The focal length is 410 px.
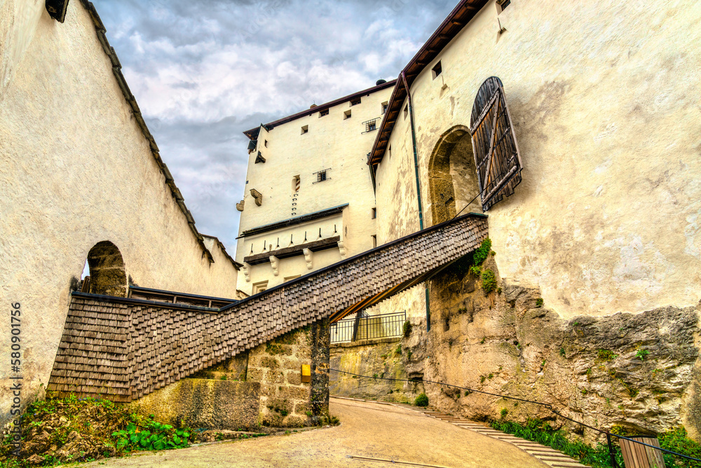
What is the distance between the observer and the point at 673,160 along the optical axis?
6.24 metres

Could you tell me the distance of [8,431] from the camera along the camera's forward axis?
4.92 m

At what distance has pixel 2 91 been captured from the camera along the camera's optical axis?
4809mm

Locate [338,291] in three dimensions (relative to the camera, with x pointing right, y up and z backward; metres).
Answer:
(-0.23, -1.09, -7.75)

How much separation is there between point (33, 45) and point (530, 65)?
29.7 feet

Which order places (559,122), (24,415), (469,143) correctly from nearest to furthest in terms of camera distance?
(24,415) < (559,122) < (469,143)

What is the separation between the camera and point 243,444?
588 centimetres

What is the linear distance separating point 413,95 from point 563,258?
840 cm

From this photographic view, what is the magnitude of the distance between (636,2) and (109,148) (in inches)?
393

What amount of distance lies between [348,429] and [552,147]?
260 inches

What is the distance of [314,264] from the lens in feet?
69.1

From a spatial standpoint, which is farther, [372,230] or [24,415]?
[372,230]

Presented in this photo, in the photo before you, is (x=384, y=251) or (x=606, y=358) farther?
(x=384, y=251)

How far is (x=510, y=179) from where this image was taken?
8.22 meters

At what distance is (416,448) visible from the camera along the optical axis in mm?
6141

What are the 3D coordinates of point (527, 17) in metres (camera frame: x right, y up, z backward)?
(4.06, 4.95, -9.30)

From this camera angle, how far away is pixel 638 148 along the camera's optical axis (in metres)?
6.67

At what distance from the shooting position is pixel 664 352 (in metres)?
5.75

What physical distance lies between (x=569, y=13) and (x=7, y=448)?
11.7 meters

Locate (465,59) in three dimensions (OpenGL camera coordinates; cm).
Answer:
(316, 480, -1119)

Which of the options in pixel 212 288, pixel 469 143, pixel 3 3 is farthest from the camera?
pixel 212 288

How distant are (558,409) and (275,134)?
2423 centimetres

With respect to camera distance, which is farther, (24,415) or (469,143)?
(469,143)
